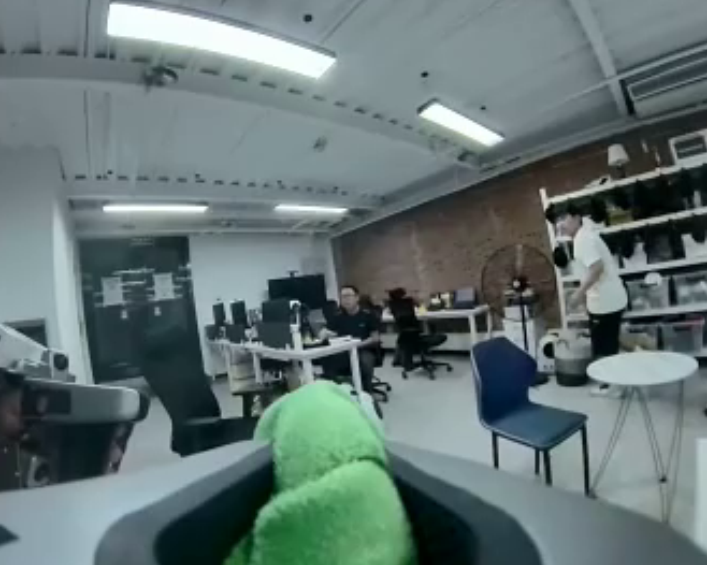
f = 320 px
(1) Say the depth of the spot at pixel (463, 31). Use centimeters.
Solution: approx. 197 centimeters
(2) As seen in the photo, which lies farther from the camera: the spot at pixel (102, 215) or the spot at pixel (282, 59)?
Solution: the spot at pixel (102, 215)
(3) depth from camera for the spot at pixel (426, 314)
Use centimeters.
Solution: approx. 472 centimeters
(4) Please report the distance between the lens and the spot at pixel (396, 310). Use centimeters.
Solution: approx. 449 centimeters
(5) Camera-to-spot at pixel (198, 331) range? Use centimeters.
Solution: approx. 512 centimeters
